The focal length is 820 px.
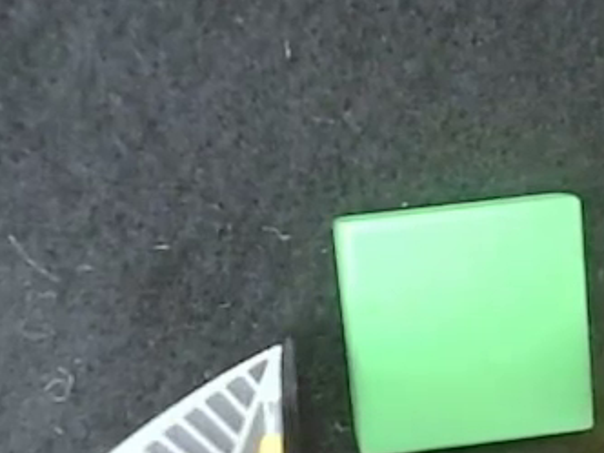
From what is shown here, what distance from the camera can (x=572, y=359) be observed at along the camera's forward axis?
0.13 m

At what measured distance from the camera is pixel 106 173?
0.13 metres

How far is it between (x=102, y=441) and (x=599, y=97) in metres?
0.10

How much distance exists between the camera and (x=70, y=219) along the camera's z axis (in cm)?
13.4

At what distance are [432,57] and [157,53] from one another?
44mm

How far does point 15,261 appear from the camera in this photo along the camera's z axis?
134 mm

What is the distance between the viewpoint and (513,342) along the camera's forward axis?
4.93 inches

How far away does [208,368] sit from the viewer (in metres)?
0.14

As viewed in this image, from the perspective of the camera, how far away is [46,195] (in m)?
0.13

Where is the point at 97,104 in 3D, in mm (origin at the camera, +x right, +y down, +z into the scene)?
(-32, -19, 133)

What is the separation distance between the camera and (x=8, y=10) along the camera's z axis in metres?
0.13

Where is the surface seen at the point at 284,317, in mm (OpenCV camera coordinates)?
(-3, 15, 135)

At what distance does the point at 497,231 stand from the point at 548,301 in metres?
0.01

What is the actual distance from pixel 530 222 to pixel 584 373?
0.03 metres
